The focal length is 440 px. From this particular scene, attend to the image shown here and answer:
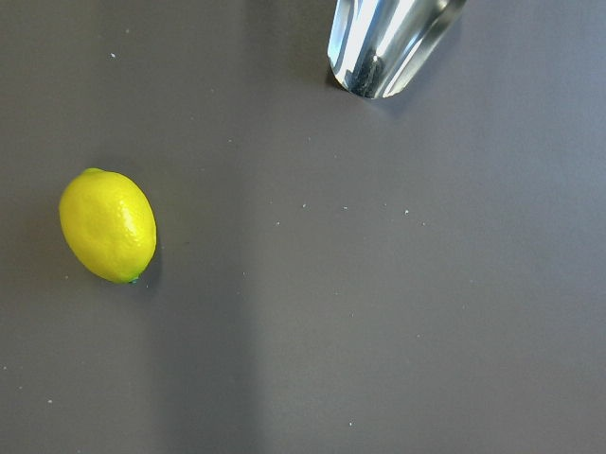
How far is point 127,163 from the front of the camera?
1.219ft

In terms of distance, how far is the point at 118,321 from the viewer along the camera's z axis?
14.85 inches

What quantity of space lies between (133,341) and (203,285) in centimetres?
7.8

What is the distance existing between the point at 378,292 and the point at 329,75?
0.189 m

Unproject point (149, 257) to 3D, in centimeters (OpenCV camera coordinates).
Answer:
(-12.1, 2.5, 34.2)

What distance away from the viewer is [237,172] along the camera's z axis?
37.2 cm

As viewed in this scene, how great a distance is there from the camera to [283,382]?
0.379 m

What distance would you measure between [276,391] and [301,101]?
0.249 metres

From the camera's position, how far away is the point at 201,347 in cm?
37.8

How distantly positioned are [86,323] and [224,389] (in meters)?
0.132

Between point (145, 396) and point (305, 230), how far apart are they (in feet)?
0.659

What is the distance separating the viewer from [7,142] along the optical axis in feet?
1.215

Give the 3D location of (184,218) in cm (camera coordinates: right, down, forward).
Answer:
(-10.2, -0.6, 37.3)

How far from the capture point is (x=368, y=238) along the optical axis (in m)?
0.374

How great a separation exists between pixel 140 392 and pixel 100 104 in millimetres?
249

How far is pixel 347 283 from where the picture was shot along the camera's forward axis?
375 mm

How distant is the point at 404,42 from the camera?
0.342 metres

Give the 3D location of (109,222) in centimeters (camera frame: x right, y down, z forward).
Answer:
(-14.0, -0.2, 31.5)
